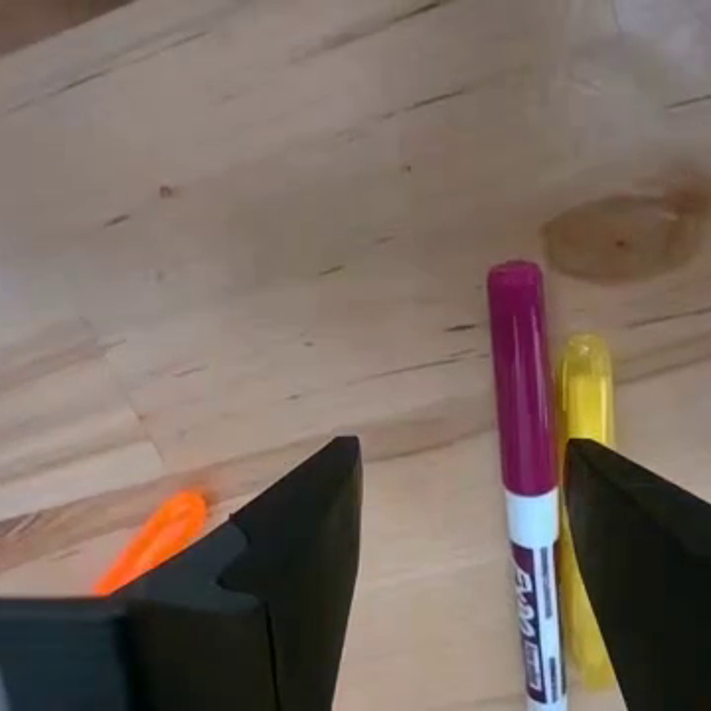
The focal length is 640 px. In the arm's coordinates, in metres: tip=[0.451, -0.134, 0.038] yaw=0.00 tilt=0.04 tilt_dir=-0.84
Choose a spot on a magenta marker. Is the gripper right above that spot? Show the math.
Magenta marker: at (518, 322)
Going straight down, the gripper lands at: (461, 408)
Gap right in the image ≈ 0.009 m
Gap up in the image ≈ 0.021 m
Image right, in the arm's axes = (cos(yaw), sin(yaw)) = (cos(0.00), sin(0.00)) = (1.000, 0.000)
Image up, in the arm's axes = (-sin(yaw), cos(yaw)) = (0.000, 1.000)
Move = gap right × image right + gap up × image up = 0.009 × (1.000, 0.000) + 0.021 × (0.000, 1.000) = (0.009, 0.021) m
Target = tip + move = (0.451, -0.134) + (0.009, 0.021) = (0.460, -0.113) m
Distance to move = √(0.009² + 0.021²) = 0.023 m
Lined up (within 0.02 m)? 0.023 ≥ 0.02, so no
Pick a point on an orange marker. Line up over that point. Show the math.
Orange marker: at (170, 530)
Going straight down, the gripper lands at: (461, 408)
Gap right in the image ≈ -0.065 m
Gap up in the image ≈ -0.031 m
Image right, in the arm's axes = (cos(yaw), sin(yaw)) = (cos(0.00), sin(0.00)) = (1.000, 0.000)
Image up, in the arm's axes = (-sin(yaw), cos(yaw)) = (0.000, 1.000)
Move = gap right × image right + gap up × image up = -0.065 × (1.000, 0.000) + (-0.031) × (0.000, 1.000) = (-0.065, -0.031) m
Target = tip + move = (0.451, -0.134) + (-0.065, -0.031) = (0.386, -0.165) m
Distance to move = √((-0.065)² + (-0.031)²) = 0.072 m
Already lined up (within 0.02 m)? 0.072 ≥ 0.02, so no
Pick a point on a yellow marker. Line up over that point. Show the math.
Yellow marker: at (583, 378)
Going straight down, the gripper lands at: (461, 408)
Gap right in the image ≈ 0.023 m
Gap up in the image ≈ 0.009 m
Image right, in the arm's axes = (cos(yaw), sin(yaw)) = (cos(0.00), sin(0.00)) = (1.000, 0.000)
Image up, in the arm's axes = (-sin(yaw), cos(yaw)) = (0.000, 1.000)
Move = gap right × image right + gap up × image up = 0.023 × (1.000, 0.000) + 0.009 × (0.000, 1.000) = (0.023, 0.009) m
Target = tip + move = (0.451, -0.134) + (0.023, 0.009) = (0.474, -0.125) m
Distance to move = √(0.023² + 0.009²) = 0.025 m
Already lined up (within 0.02 m)? 0.025 ≥ 0.02, so no
